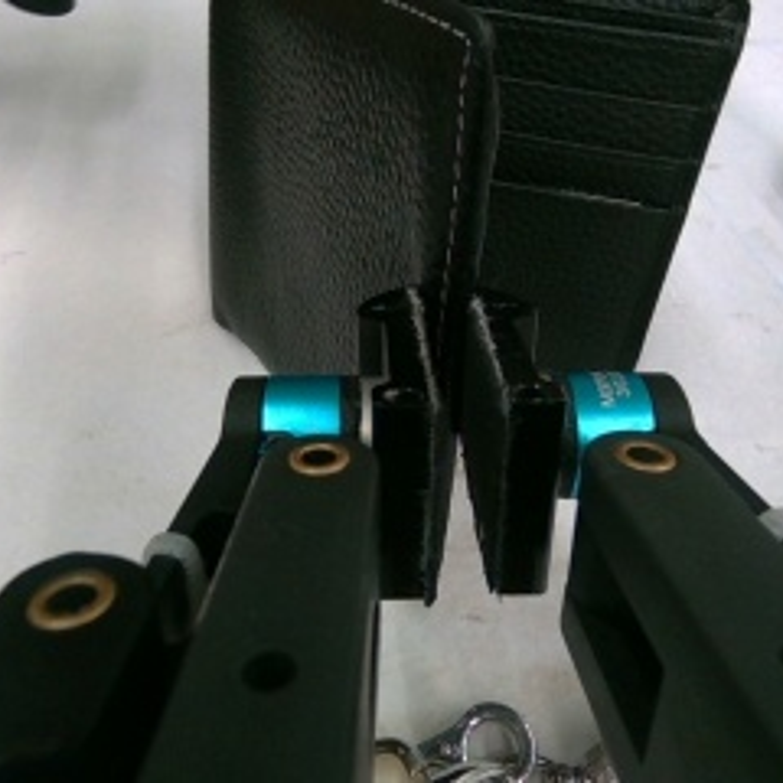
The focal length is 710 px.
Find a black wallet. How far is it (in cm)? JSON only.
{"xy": [458, 145], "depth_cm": 10.4}
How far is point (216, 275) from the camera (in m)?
0.200
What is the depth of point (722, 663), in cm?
5.1
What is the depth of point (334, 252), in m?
0.147
